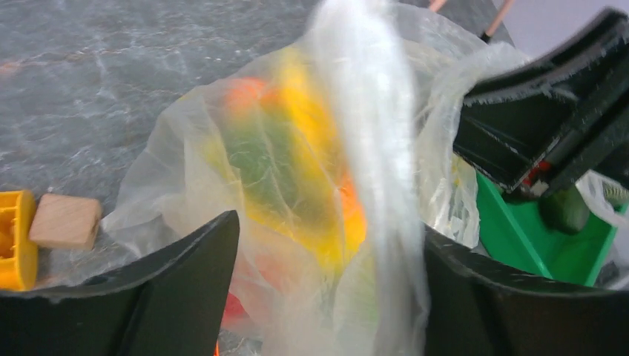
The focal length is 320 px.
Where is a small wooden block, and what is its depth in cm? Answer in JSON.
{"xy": [64, 228], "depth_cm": 20.4}
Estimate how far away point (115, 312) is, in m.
0.060
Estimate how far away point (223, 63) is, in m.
0.338
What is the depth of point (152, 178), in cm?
25.9
